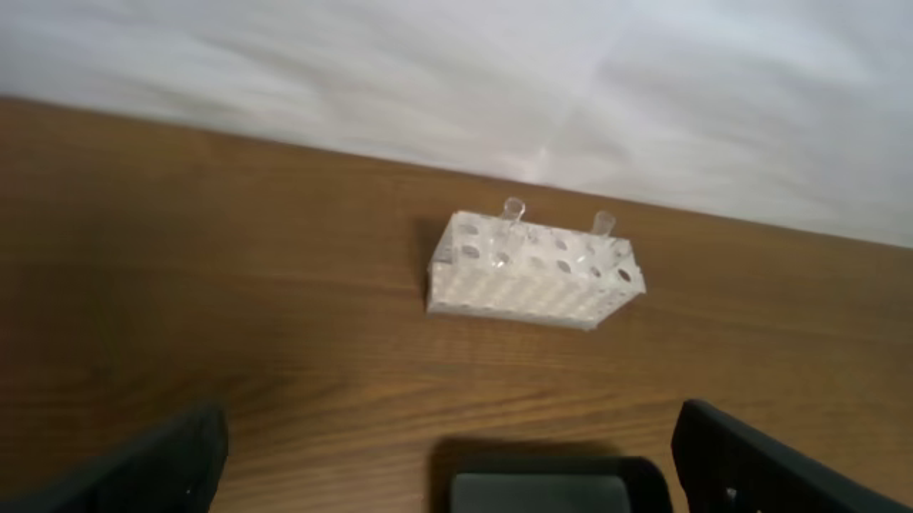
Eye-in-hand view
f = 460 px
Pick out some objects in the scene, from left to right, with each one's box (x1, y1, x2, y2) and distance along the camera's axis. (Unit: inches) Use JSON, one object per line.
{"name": "white test tube rack", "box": [427, 198, 645, 331], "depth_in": 15.4}
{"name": "clear test tube", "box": [491, 197, 525, 268], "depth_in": 15.8}
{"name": "clear test tube", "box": [579, 211, 616, 279], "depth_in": 16.5}

